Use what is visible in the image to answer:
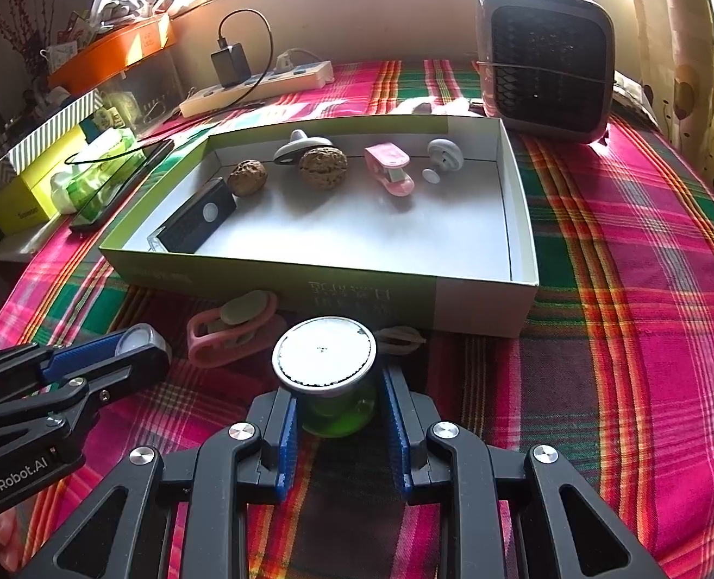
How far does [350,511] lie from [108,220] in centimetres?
34.1

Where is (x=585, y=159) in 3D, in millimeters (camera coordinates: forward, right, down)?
(212, 189, -104)

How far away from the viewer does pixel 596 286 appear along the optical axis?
0.461 ft

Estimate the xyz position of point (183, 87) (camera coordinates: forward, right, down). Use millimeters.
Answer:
(553, -369, -439)

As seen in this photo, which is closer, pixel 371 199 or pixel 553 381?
pixel 553 381

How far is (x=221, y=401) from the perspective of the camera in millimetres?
135

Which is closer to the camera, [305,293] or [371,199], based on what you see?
[305,293]

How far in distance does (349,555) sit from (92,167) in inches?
18.58

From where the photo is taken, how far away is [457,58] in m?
0.438

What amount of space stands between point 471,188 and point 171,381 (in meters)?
0.206

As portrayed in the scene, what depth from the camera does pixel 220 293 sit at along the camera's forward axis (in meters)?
0.162

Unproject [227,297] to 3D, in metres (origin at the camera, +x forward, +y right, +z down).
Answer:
(0.162, -0.066, 0.004)

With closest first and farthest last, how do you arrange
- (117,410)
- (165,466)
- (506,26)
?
(165,466) → (117,410) → (506,26)

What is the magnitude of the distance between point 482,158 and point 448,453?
0.205 metres

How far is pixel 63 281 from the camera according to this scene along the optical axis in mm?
222

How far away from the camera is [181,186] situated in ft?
0.763

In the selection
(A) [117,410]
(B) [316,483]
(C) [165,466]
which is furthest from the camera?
(A) [117,410]

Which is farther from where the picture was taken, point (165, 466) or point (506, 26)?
point (506, 26)

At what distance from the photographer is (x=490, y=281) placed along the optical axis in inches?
4.28

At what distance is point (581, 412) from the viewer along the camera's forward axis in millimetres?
106

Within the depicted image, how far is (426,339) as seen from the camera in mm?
141

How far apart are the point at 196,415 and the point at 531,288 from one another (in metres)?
0.147

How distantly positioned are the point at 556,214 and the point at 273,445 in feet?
0.637
